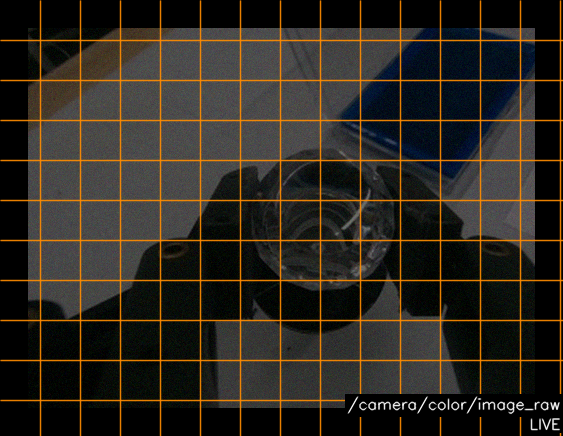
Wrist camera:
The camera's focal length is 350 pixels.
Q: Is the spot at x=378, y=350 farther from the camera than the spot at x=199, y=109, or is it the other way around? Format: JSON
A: {"result": "spot at x=199, y=109"}
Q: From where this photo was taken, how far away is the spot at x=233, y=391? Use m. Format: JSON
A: {"result_m": 0.167}
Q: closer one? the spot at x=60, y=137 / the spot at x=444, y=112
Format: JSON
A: {"result": "spot at x=444, y=112"}
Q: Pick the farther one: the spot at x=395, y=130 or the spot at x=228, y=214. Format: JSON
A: {"result": "spot at x=395, y=130"}
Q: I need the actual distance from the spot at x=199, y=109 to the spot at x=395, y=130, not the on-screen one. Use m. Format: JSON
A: {"result_m": 0.154}
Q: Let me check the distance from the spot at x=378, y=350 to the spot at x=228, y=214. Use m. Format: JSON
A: {"result_m": 0.122}
